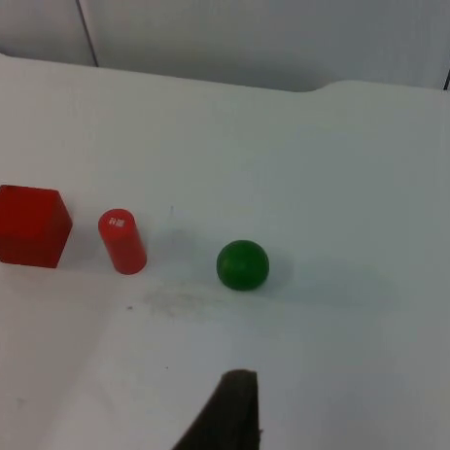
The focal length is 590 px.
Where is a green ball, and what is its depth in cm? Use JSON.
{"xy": [241, 264], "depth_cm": 48.7}
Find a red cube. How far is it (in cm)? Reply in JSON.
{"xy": [26, 225], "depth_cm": 48.4}
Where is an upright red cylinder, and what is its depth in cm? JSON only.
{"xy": [121, 242], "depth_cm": 47.7}
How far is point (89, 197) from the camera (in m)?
0.56
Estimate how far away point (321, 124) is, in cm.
62.7
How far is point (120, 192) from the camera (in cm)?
56.9
